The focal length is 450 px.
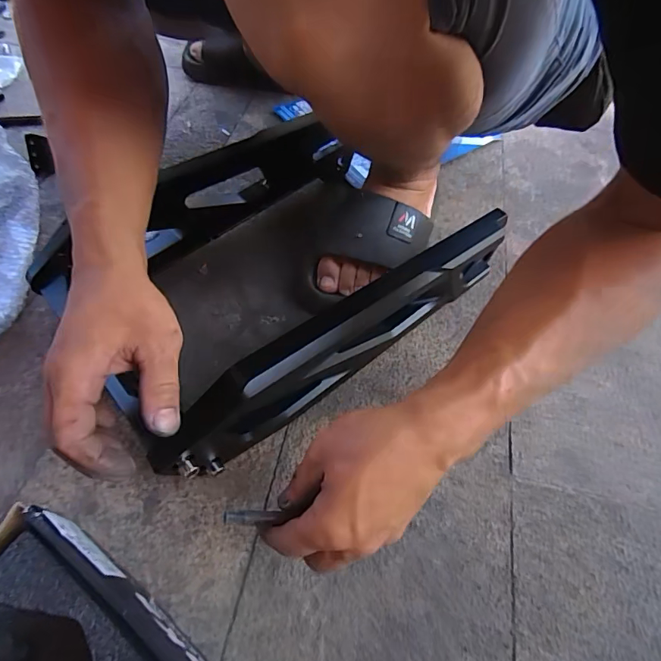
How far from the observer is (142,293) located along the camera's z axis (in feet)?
0.929

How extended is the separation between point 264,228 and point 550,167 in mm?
419

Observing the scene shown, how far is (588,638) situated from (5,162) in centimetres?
70.9

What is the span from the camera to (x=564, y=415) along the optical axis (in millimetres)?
434

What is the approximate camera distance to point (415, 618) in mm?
335

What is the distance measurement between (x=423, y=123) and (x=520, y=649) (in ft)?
1.203

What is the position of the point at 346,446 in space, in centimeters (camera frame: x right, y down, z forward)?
(0.9, 6.6, 25.9)

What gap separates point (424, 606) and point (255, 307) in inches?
12.38

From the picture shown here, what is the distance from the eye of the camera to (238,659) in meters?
0.316

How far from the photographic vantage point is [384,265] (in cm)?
47.7

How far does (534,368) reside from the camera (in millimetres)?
253

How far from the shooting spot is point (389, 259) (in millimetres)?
477

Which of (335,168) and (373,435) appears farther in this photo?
(335,168)

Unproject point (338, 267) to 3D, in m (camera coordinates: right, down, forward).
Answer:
(0.009, -0.068, 0.488)

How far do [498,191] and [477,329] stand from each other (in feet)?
1.348

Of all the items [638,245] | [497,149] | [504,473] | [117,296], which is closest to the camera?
[638,245]

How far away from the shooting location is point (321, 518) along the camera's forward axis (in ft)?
0.836

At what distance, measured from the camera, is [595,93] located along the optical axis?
1.451ft

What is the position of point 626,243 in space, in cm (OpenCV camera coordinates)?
(16.2, -4.8, 24.8)

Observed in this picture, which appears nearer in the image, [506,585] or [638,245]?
[638,245]

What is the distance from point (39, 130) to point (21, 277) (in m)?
0.242

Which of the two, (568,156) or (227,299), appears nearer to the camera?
(227,299)

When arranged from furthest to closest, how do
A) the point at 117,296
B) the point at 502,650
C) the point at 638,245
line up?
the point at 502,650 > the point at 117,296 > the point at 638,245
